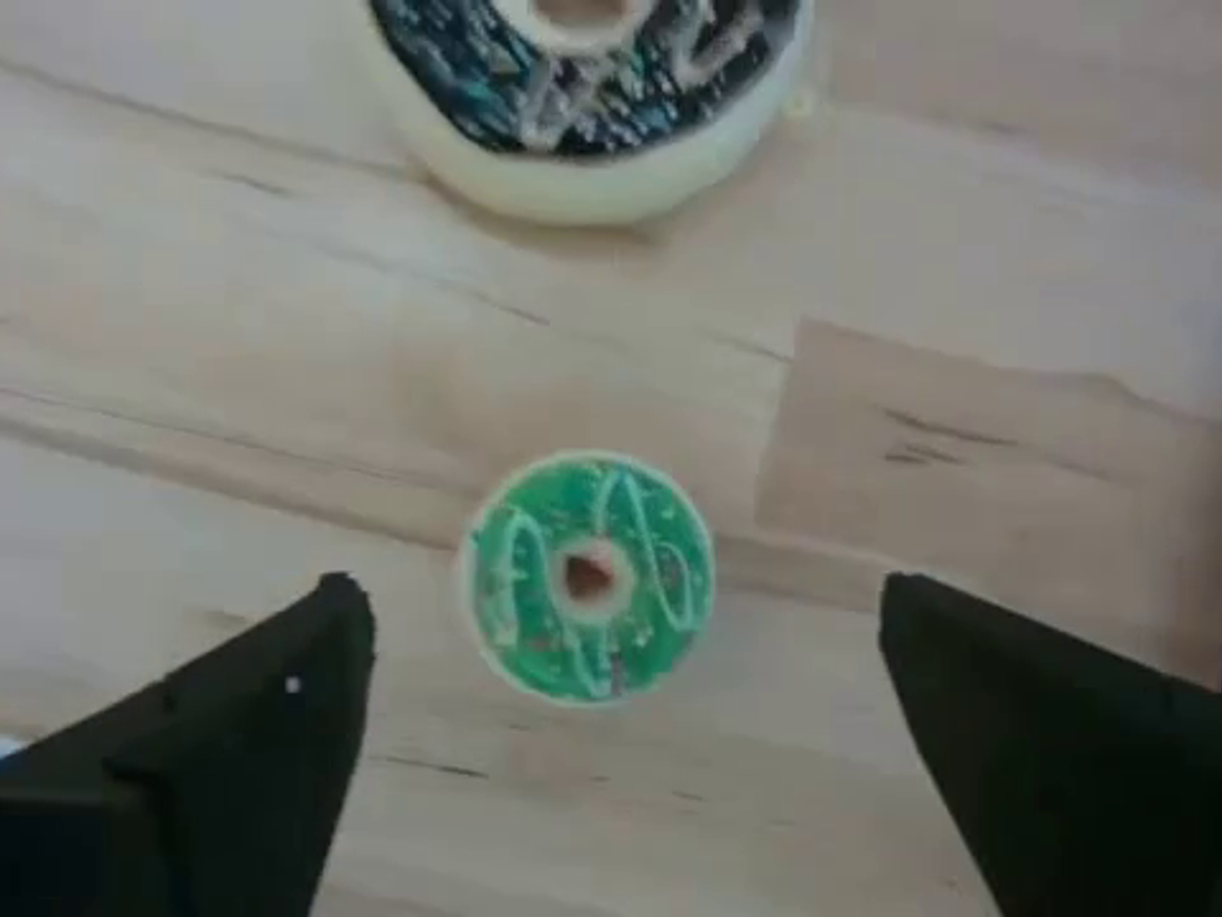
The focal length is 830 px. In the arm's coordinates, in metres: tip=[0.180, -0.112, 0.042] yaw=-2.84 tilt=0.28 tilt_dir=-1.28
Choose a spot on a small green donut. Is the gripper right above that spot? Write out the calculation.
Small green donut: pixel (591, 574)
Where the gripper would land: (607, 545)
Error right in the image ~ -0.003 m
Error up in the image ~ -0.005 m
Image right, in the arm's axes = (cos(yaw), sin(yaw)) = (cos(-2.84), sin(-2.84)) = (-0.955, -0.297)
Image up, in the arm's axes = (-sin(yaw), cos(yaw)) = (0.297, -0.955)
Move = error right * image right + error up * image up = -0.003 * (-0.955, -0.297) + (-0.005) * (0.297, -0.955) = (0.001, 0.006) m
New position = tip + move = (0.180, -0.112) + (0.001, 0.006) = (0.181, -0.106) m
Distance to move = sqrt(0.001**2 + 0.006**2) = 0.006 m
Lined up (within 0.02 m)? 0.006 < 0.02, so yes
